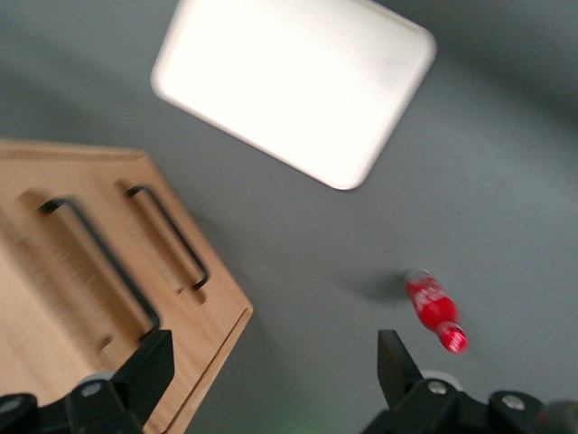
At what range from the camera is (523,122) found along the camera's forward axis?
528mm

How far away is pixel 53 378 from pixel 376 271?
0.459 m

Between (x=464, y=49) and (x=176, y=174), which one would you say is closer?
(x=464, y=49)

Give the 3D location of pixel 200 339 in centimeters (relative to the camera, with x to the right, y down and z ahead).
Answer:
(-12.1, 15.9, 45.2)

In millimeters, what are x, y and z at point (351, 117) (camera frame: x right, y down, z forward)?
(94, -161, 558)

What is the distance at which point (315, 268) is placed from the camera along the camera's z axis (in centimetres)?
60.7

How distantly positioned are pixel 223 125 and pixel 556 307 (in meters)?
0.628

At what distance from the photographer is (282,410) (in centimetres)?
66.1

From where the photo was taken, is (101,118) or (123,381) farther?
(101,118)

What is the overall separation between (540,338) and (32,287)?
70.9 centimetres

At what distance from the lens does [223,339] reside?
50.0cm

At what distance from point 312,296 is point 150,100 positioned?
439mm

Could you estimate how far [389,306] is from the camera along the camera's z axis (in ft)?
1.970

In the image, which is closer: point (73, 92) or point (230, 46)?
point (230, 46)

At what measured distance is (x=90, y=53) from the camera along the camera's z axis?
59.1 centimetres

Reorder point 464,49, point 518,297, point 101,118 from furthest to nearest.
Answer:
1. point 101,118
2. point 518,297
3. point 464,49

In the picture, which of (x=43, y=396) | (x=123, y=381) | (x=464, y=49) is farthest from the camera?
(x=464, y=49)

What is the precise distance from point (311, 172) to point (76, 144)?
426mm

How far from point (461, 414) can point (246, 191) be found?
53.3 cm

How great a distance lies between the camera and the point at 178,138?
598mm

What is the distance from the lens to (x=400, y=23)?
52.7 cm

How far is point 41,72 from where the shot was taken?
23.91 inches

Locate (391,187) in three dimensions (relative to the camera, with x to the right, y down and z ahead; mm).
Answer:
(161, -49, 568)
